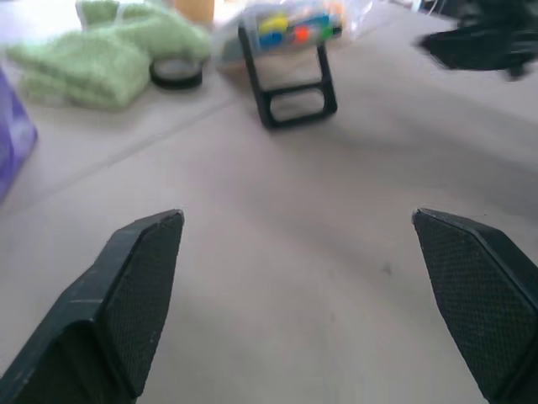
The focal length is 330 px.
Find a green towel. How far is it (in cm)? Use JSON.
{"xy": [96, 67], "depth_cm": 28.1}
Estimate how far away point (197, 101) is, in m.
0.320
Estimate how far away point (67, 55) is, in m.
0.283
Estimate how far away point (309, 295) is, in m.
0.187
